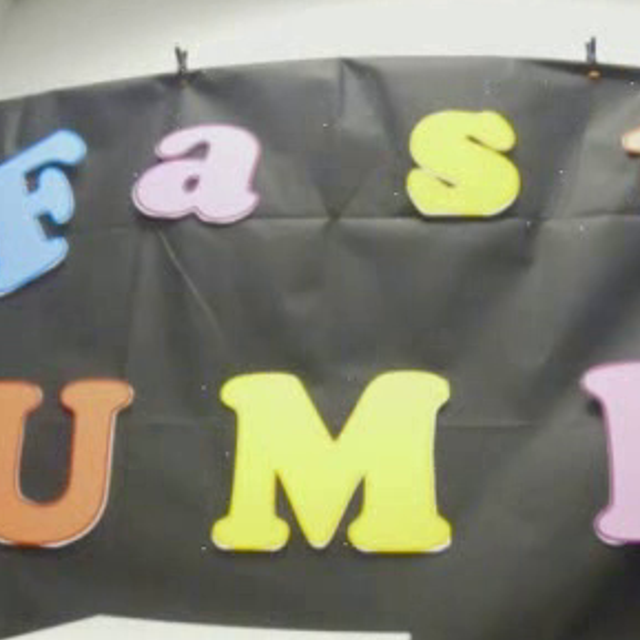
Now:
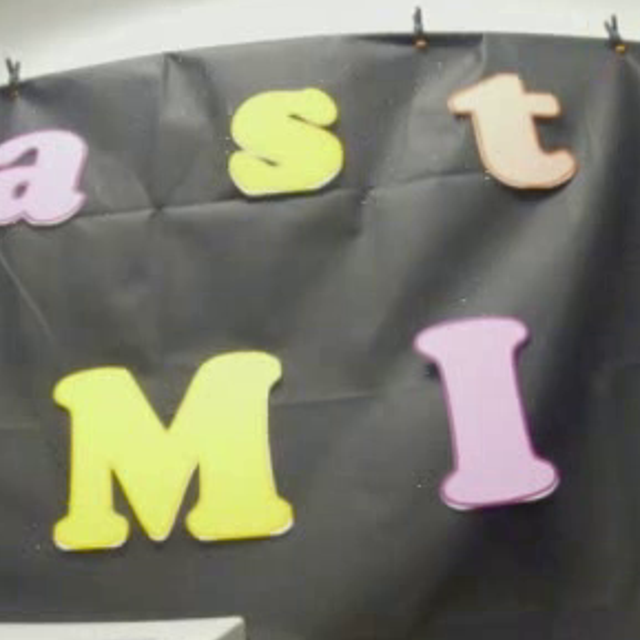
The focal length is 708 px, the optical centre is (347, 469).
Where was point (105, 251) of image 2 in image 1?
[277, 255]
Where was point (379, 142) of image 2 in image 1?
[553, 173]
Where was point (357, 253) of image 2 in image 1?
[528, 283]
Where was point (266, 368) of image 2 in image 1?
[435, 389]
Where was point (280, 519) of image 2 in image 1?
[438, 537]
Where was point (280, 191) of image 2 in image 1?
[456, 214]
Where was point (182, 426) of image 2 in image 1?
[350, 438]
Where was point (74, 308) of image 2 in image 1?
[244, 310]
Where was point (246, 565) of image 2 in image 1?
[402, 578]
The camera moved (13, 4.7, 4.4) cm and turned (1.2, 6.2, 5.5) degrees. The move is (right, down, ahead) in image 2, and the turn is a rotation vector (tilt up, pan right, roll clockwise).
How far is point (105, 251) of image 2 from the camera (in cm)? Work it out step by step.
Same point in image 1: (277, 255)
Lens distortion: too large to triangulate
Estimated depth ≈ 108.9 cm
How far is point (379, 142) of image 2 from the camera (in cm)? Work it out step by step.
Same point in image 1: (553, 173)
Lens distortion: too large to triangulate
Estimated depth ≈ 111.1 cm
